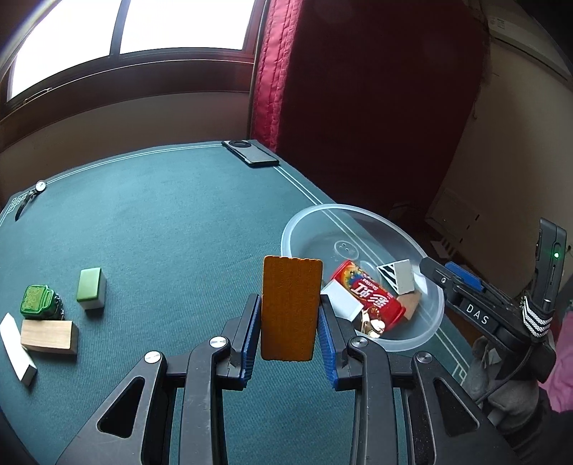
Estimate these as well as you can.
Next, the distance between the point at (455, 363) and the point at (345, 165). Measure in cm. 66.6 cm
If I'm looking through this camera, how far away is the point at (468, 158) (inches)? 50.5 in
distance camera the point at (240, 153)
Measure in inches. 18.3 in
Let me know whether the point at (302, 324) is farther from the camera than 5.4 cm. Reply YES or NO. YES
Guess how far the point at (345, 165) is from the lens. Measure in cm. 70.8 cm
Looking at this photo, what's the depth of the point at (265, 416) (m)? 0.137 m
